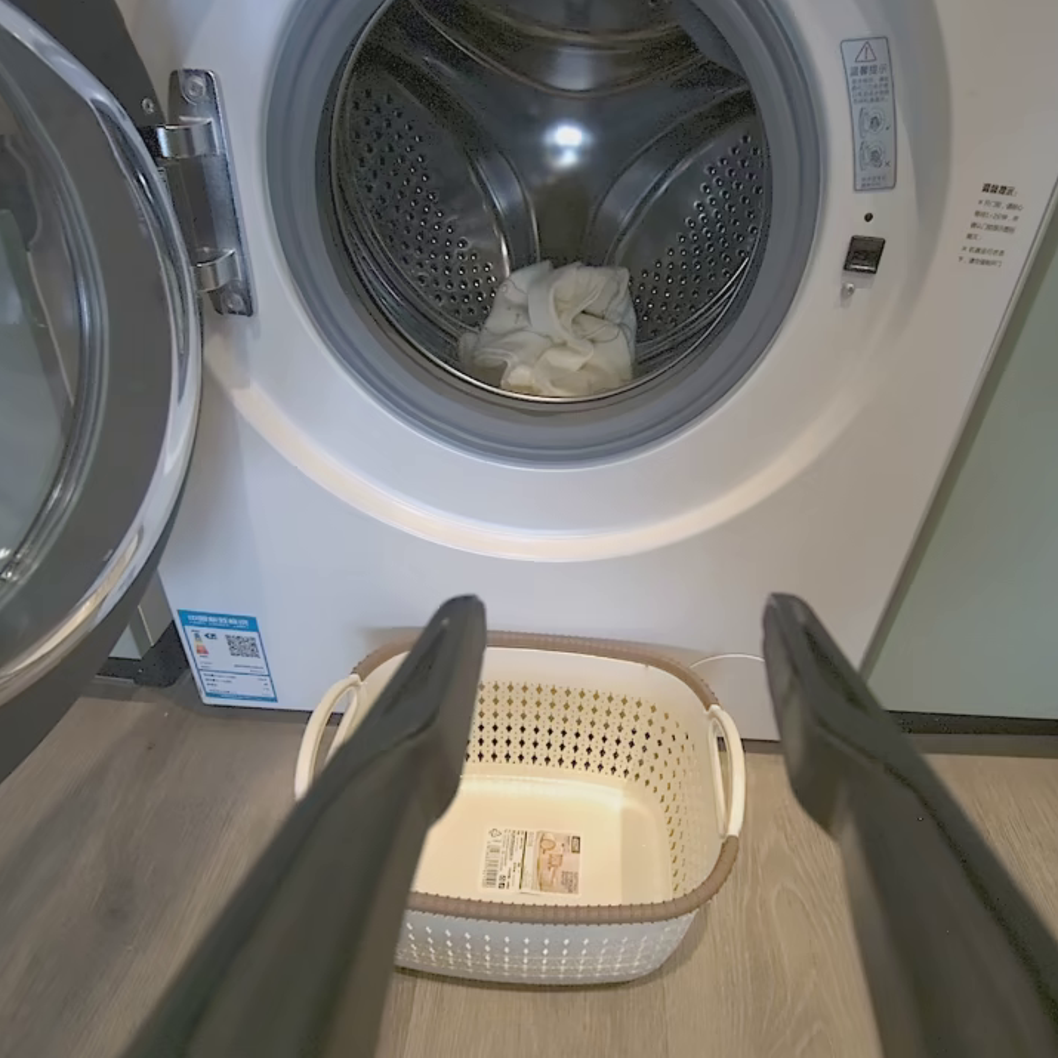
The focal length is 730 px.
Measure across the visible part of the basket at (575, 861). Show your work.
Physical size ≈ 24.5 cm
Opposite edges: (545, 984), (630, 647)
Apparent size = √((630 - 545)² + (984 - 647)²) = 348 px
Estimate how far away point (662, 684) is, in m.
0.599
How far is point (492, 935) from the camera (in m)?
0.432
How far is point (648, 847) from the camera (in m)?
0.605
